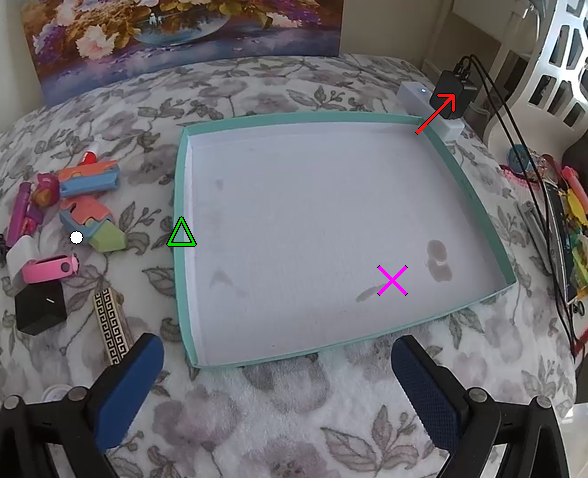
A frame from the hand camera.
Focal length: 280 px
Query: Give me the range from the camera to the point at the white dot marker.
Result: Maybe 202 mm.
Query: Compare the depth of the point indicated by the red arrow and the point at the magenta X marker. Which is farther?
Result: It's the point indicated by the red arrow.
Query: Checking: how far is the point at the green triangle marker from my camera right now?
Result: Depth: 199 mm.
